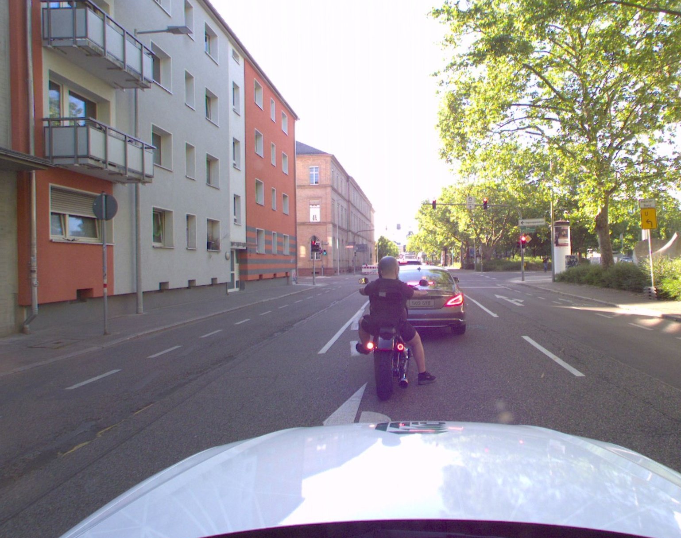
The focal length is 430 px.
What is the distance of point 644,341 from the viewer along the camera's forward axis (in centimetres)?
728

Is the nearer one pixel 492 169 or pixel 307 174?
pixel 492 169

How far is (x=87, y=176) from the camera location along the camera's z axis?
12441 mm

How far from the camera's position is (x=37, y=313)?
1094cm

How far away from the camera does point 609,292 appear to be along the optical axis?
16.3 metres

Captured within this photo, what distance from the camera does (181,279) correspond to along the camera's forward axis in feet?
55.9

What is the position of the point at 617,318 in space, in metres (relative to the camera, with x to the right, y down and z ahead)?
(7.17, 1.28, 10.15)

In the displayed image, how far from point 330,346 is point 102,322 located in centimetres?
756

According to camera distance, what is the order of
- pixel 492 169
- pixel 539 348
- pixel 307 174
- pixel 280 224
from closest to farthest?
pixel 539 348
pixel 492 169
pixel 280 224
pixel 307 174

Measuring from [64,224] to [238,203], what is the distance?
10870mm

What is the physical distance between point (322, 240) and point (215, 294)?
29885 mm

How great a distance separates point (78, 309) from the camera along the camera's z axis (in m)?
12.5

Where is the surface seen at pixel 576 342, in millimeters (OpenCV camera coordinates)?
(4363, 1335, 7350)

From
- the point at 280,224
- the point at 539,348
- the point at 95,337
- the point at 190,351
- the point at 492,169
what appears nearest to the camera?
the point at 539,348

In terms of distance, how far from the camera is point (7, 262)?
10485 millimetres

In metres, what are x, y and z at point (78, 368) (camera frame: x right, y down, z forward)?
(-4.07, 1.55, 7.62)

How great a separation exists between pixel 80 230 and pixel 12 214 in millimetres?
2396

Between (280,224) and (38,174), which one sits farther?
(280,224)

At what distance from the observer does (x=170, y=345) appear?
927cm

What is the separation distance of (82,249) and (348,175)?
1958 inches

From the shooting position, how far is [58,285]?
11.5 meters

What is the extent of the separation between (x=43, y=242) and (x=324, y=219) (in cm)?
3889

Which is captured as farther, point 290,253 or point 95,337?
point 290,253
